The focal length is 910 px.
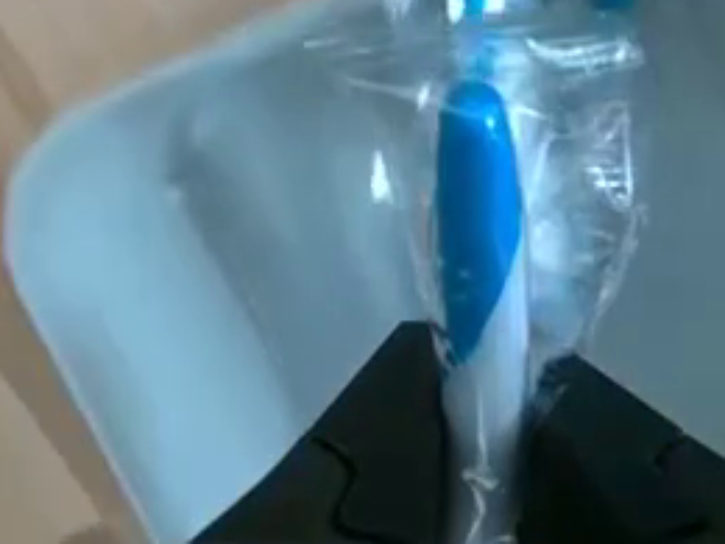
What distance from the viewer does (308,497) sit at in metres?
0.065

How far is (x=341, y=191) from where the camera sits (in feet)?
0.720

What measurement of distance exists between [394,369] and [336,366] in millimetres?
146

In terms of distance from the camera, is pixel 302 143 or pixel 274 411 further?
pixel 274 411

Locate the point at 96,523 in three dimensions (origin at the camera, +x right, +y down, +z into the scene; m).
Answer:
(-0.074, 0.069, 0.259)

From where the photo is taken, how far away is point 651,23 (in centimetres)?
19.9

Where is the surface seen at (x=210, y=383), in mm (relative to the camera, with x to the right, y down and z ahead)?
(-38, 28, 231)

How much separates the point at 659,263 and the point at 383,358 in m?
0.146

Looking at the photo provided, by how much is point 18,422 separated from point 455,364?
195 millimetres

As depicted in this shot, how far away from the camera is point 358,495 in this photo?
0.216 feet

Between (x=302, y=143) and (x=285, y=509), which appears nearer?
(x=285, y=509)

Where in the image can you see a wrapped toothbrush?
(475, 241)

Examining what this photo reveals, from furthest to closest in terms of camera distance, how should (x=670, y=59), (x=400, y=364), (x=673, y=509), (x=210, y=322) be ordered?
1. (x=210, y=322)
2. (x=670, y=59)
3. (x=400, y=364)
4. (x=673, y=509)

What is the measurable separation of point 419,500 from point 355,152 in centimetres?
15.6

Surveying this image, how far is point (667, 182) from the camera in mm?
213

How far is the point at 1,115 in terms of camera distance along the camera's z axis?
223 mm

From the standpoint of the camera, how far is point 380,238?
0.728ft

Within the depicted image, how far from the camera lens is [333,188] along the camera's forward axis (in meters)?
0.219
